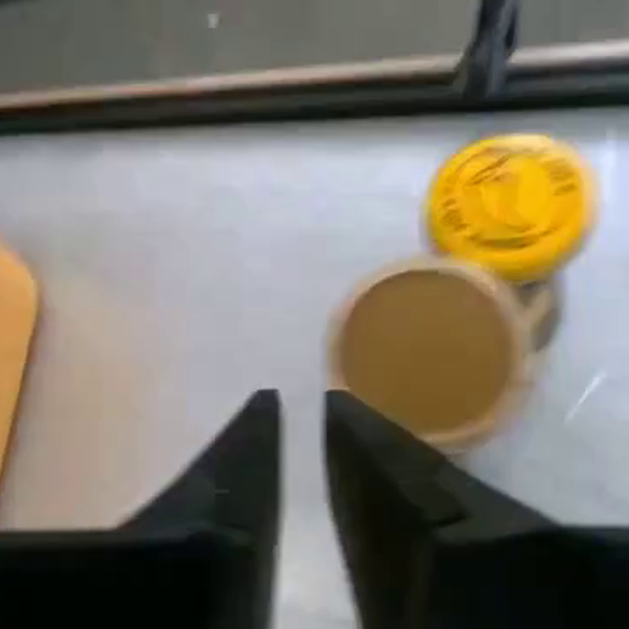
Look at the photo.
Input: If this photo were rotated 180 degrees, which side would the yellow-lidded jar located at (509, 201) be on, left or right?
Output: Left.
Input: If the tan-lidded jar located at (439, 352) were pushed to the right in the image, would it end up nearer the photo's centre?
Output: No.
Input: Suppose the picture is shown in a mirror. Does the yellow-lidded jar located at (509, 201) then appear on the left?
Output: Yes.
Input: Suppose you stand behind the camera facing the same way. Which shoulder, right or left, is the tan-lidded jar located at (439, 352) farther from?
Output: Left.
